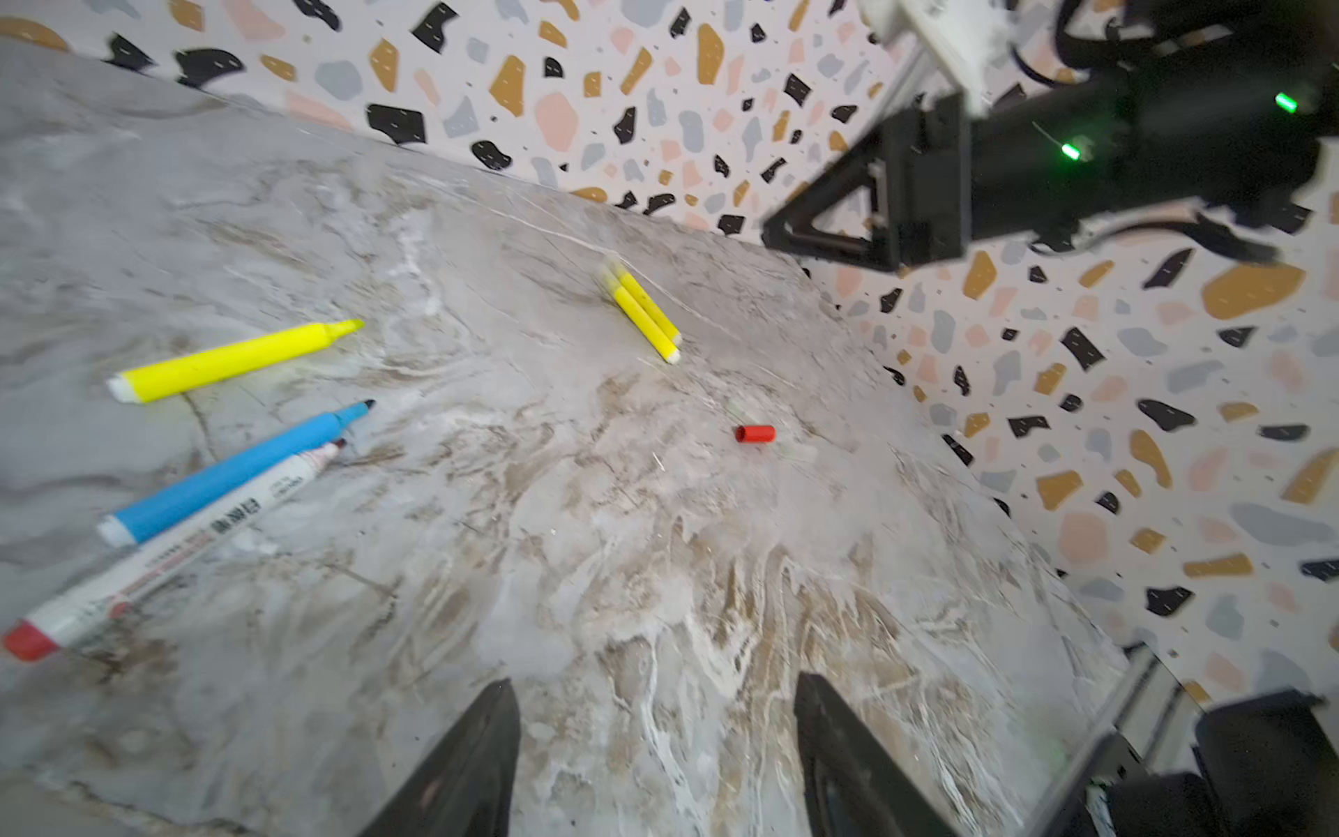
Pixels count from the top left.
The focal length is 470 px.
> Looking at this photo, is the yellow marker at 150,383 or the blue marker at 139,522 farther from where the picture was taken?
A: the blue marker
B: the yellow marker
B: the yellow marker
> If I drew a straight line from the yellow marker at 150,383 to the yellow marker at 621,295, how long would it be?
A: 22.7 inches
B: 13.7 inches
B: 13.7 inches
